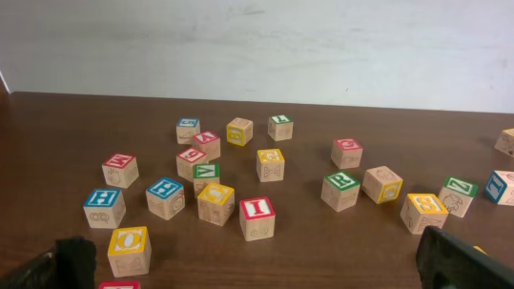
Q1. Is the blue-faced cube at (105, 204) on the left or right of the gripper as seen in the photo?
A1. Left

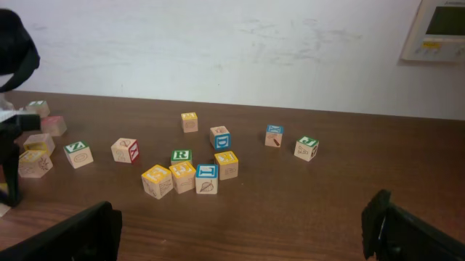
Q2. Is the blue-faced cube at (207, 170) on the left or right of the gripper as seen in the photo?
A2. Left

